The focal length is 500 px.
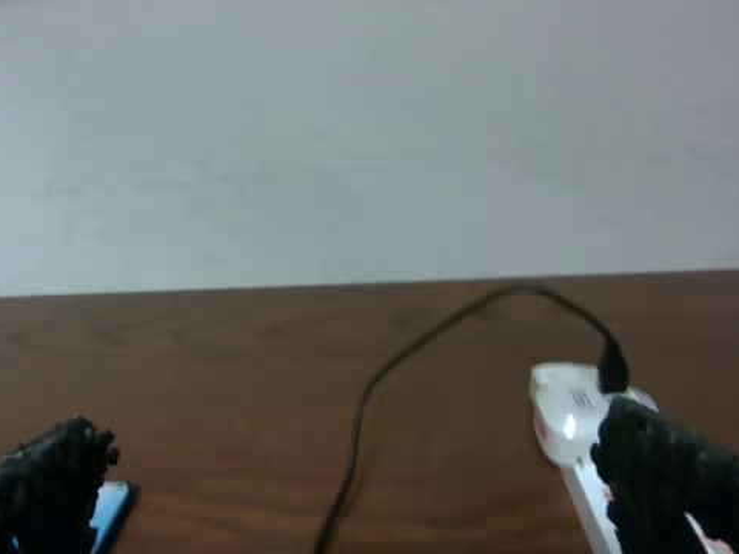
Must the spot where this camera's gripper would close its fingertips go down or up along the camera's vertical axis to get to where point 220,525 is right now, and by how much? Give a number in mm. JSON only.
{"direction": "down", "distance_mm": 127}

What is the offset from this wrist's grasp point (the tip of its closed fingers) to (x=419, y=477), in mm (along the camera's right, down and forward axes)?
(41, 103, 251)

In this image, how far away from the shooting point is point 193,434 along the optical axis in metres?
0.396

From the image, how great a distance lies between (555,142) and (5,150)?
0.633 m

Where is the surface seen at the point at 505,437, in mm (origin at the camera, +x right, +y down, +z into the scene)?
(100, 119, 375)

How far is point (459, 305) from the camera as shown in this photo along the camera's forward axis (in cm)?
55.6

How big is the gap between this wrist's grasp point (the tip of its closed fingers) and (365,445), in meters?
0.297

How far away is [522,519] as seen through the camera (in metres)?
0.312

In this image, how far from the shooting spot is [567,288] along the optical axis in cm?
57.7

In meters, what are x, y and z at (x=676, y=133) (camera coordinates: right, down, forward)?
(0.317, -0.149, 0.535)

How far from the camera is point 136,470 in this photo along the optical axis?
1.193 feet

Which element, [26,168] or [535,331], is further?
[26,168]

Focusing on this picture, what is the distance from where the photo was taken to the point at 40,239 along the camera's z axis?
61.3cm

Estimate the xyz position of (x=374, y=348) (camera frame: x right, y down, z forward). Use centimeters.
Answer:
(0.5, 7.0, 49.1)

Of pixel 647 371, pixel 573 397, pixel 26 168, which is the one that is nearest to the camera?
pixel 573 397

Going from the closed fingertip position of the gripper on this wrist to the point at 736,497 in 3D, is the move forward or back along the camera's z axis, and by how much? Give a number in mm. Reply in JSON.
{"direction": "back", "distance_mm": 27}

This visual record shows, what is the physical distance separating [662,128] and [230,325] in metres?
0.503

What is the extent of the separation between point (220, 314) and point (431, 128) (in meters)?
0.316

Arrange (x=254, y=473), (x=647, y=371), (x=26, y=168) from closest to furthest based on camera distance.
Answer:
(x=254, y=473)
(x=647, y=371)
(x=26, y=168)

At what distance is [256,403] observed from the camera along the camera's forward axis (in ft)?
1.398

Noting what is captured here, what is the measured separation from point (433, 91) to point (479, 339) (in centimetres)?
25.9

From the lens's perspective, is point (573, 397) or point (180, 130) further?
point (180, 130)

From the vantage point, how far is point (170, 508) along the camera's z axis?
0.332m

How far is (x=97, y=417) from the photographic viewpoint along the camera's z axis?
421 millimetres

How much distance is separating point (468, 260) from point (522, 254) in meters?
0.062

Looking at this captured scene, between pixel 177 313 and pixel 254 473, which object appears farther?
pixel 177 313

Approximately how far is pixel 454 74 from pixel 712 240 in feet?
1.136
